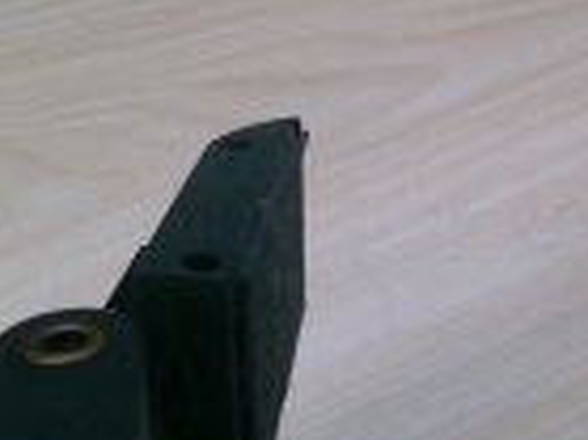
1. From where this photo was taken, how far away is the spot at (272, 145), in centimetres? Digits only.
11.1
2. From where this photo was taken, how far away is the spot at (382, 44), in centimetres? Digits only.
28.0
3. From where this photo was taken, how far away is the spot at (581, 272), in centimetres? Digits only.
23.1
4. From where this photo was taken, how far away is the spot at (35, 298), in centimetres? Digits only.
22.5
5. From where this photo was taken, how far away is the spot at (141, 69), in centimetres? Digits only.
27.0
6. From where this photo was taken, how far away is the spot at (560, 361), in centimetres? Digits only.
21.6
